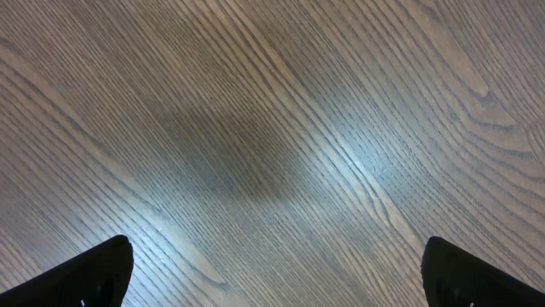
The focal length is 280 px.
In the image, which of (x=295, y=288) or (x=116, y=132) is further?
(x=295, y=288)

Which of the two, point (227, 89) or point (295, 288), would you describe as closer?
point (227, 89)

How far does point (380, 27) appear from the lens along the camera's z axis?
22.3 cm

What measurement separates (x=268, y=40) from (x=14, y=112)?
0.717 feet

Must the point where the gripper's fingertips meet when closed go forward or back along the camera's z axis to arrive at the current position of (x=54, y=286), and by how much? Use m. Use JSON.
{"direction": "back", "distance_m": 0.034}

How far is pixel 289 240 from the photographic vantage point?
24.4cm

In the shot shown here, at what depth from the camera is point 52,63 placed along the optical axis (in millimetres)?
222

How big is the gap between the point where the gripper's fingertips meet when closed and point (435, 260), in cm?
5.1

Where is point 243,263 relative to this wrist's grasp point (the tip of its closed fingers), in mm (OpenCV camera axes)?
(-26, 63, 151)

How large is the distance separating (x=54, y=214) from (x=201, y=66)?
181 mm

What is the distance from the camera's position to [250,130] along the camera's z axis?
232 mm

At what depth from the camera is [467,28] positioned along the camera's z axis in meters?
0.225

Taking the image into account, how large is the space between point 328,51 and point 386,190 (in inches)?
5.04

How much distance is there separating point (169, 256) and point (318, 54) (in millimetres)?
215

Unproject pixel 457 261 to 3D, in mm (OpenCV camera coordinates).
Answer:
(50, 29, 74)

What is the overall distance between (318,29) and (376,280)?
225 millimetres

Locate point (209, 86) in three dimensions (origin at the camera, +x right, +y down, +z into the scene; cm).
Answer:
(-5.3, -5.6, 22.7)

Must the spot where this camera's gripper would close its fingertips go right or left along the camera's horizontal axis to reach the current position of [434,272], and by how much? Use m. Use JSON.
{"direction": "right", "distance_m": 0.049}

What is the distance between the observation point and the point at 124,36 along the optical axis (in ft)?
0.724

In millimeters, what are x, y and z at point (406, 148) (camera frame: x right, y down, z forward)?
(114, -5, 236)

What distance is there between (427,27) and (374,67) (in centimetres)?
5.3

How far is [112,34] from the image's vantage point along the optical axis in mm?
220

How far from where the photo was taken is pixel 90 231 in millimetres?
240

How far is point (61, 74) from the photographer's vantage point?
0.733 ft
